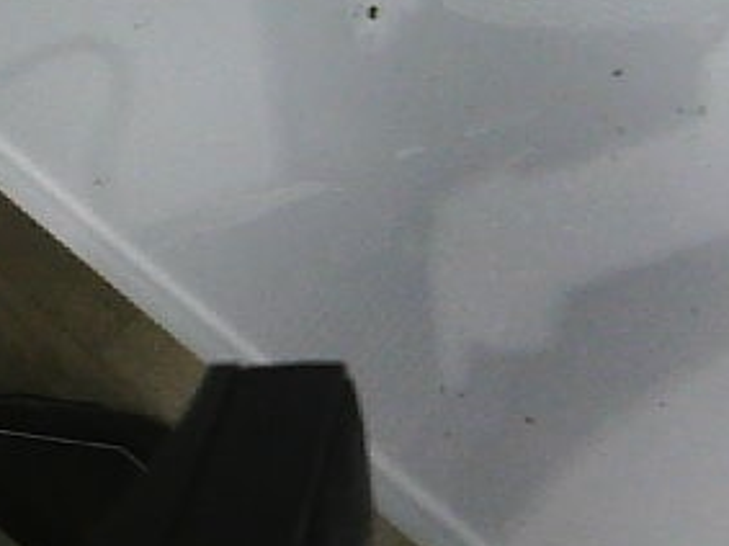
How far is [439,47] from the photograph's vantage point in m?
0.322

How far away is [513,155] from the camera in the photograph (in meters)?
0.314

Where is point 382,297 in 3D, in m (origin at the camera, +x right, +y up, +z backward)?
(0.004, -0.006, -0.311)

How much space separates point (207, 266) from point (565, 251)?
8.7 cm

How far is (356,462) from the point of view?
0.375 feet

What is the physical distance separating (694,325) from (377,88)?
99 mm

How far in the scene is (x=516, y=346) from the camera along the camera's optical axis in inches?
12.00

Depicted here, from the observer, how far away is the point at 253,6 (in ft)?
1.080

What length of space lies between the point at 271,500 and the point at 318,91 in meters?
0.235

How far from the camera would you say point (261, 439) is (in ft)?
0.339

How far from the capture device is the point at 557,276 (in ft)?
1.007

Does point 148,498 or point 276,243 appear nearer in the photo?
point 148,498

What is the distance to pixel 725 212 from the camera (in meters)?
0.305

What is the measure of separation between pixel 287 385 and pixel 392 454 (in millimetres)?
197

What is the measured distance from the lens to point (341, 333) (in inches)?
12.21

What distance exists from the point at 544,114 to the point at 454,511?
0.098 metres

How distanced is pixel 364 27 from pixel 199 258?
0.234 ft

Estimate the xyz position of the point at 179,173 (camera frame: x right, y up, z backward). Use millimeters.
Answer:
(-45, 25, -322)

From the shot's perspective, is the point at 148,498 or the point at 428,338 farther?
the point at 428,338

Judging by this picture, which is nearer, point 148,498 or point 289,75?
point 148,498

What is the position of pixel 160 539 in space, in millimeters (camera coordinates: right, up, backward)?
(-14, -18, -93)
